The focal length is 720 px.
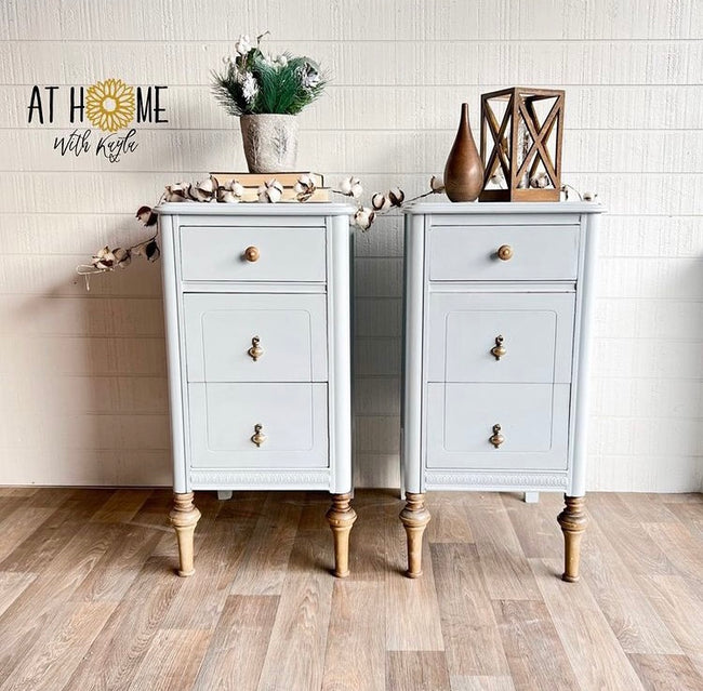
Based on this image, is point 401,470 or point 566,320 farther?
point 401,470

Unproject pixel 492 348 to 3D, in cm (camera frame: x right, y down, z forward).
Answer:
(31, 1, 159)

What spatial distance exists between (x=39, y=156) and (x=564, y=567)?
180 cm

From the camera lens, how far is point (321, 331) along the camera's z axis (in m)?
1.59

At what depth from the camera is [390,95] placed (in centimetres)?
201

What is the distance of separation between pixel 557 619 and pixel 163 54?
175cm

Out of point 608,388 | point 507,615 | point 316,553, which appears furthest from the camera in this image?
point 608,388

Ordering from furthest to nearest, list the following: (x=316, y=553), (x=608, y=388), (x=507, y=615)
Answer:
(x=608, y=388), (x=316, y=553), (x=507, y=615)

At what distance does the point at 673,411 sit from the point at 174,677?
5.18 feet

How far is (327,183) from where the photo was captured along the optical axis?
6.76ft

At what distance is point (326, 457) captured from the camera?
1648mm

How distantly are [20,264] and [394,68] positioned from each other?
1228 millimetres

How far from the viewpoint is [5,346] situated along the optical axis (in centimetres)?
218

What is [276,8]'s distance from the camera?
197 cm

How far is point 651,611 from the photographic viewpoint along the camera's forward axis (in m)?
1.53

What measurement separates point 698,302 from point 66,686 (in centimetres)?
187

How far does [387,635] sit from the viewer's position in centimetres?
146

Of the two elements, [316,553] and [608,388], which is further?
[608,388]

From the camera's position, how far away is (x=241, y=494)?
85.4 inches

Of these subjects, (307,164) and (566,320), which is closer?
(566,320)

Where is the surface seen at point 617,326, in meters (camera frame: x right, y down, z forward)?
(0.78, -0.06, 2.11)

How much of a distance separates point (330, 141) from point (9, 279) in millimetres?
1040

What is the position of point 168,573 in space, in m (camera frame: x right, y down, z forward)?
(-0.44, 0.54, 1.72)
